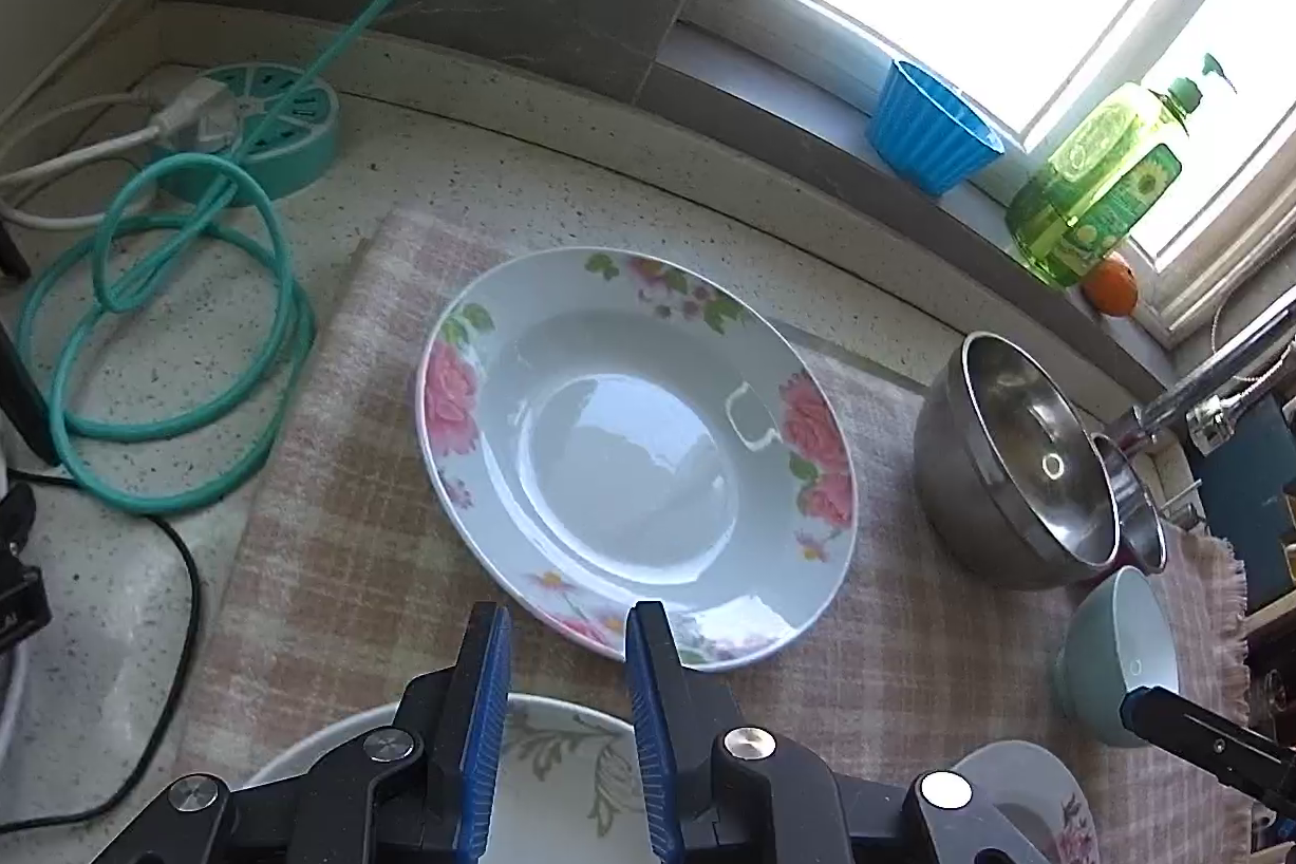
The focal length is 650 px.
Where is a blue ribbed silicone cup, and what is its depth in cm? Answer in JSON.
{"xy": [924, 129], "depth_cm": 37.7}
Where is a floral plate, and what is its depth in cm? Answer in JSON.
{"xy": [624, 439], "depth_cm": 26.7}
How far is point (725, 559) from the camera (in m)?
0.252
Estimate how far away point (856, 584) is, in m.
0.271
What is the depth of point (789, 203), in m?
0.425
